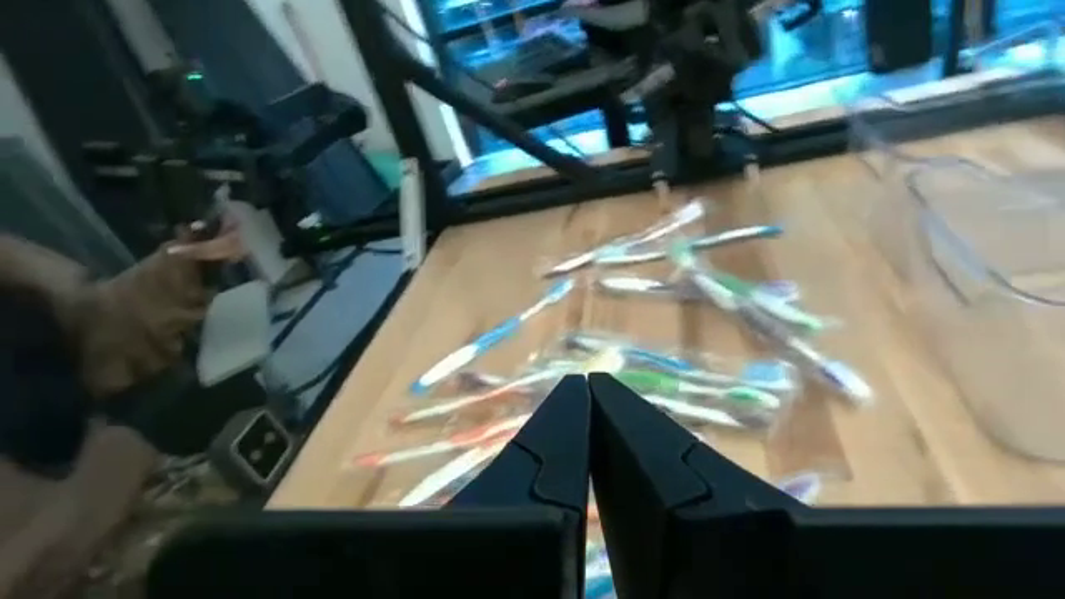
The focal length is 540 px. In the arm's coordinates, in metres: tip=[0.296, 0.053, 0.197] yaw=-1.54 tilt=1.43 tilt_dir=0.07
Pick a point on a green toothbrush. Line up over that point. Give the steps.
Green toothbrush: pixel (649, 381)
Where the gripper would land: below the image
Gap right in the image ≈ 0.017 m
Gap up in the image ≈ 0.225 m
Image right, in the arm's axes = (cos(yaw), sin(yaw)) = (cos(-1.54), sin(-1.54)) = (0.031, -1.000)
Image up, in the arm's axes = (-sin(yaw), cos(yaw)) = (1.000, 0.031)
Move = gap right × image right + gap up × image up = 0.017 × (0.031, -1.000) + 0.225 × (1.000, 0.031) = (0.226, -0.010) m
Target = tip + move = (0.296, 0.053) + (0.226, -0.010) = (0.522, 0.043) m
Distance to move = √(0.226² + (-0.010)²) = 0.226 m
Lined up already (within 0.02 m)? 0.226 ≥ 0.02, so no
